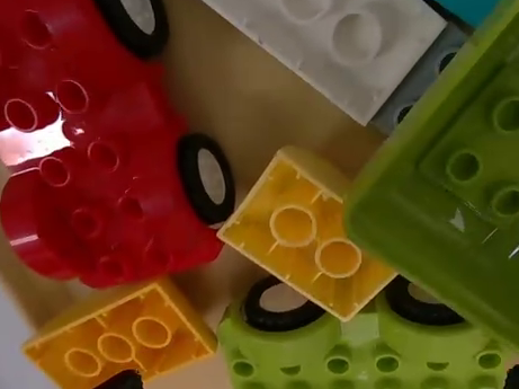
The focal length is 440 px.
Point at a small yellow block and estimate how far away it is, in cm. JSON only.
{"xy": [293, 229], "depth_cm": 12.5}
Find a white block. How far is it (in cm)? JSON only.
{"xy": [303, 15], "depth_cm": 11.1}
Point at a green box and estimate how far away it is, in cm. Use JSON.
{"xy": [493, 240], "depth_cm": 10.8}
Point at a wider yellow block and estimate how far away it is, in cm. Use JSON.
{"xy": [125, 339], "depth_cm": 14.7}
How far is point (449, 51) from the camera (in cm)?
11.2
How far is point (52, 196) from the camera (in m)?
0.12
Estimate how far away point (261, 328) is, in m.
0.14
